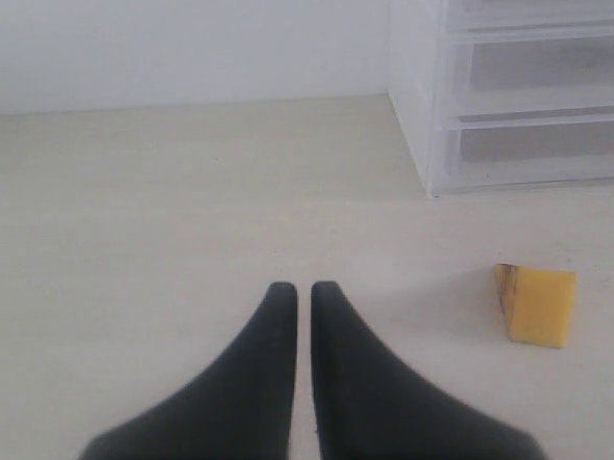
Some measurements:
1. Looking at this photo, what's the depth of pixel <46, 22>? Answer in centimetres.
About 60.2 cm.
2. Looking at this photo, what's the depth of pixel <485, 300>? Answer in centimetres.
About 36.8 cm.
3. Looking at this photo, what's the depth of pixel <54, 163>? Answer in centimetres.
About 57.0 cm.
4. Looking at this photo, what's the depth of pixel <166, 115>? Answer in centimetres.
About 65.6 cm.
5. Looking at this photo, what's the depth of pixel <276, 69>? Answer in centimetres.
About 64.1 cm.
